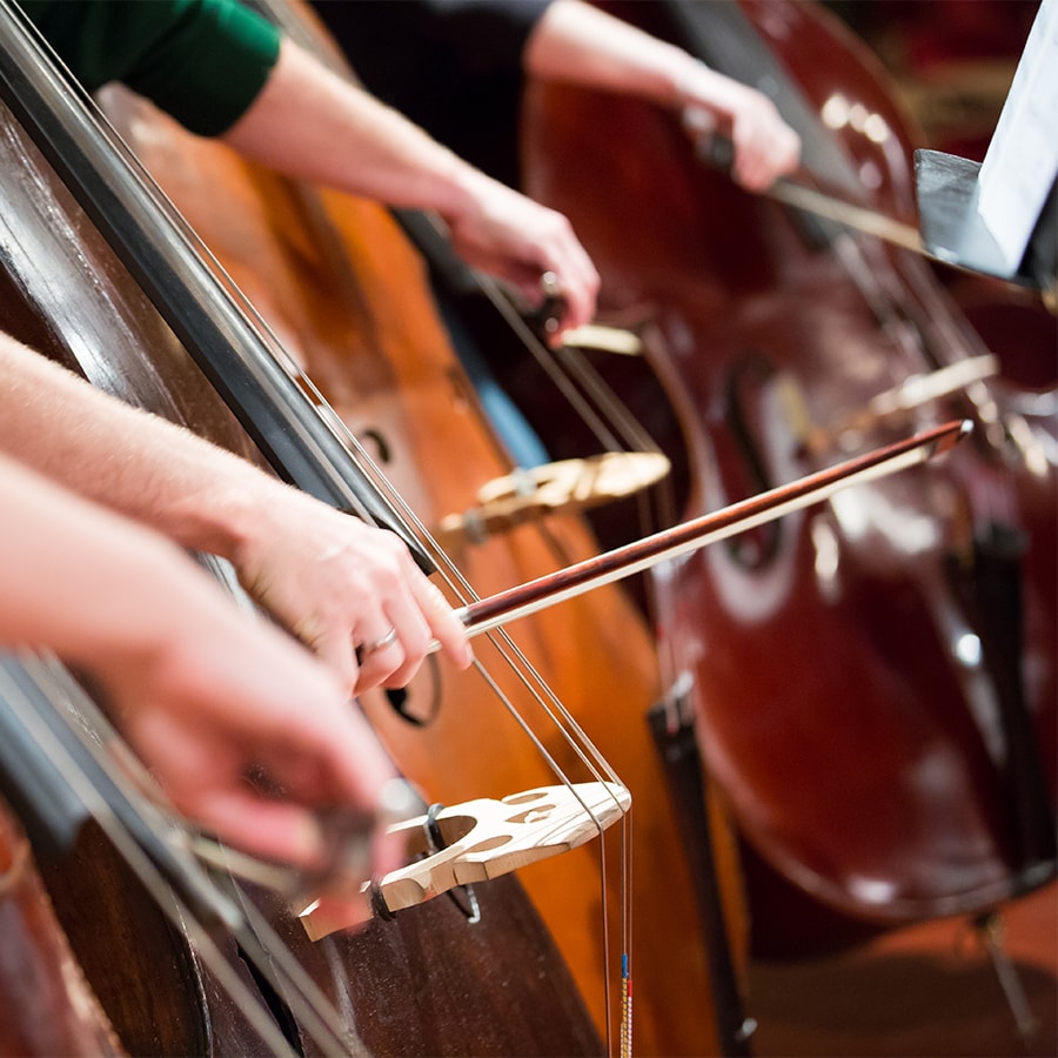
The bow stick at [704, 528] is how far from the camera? approximately 1.61 m
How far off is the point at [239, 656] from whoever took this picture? approximately 1.10 m
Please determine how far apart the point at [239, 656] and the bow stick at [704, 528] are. approximately 0.61 m
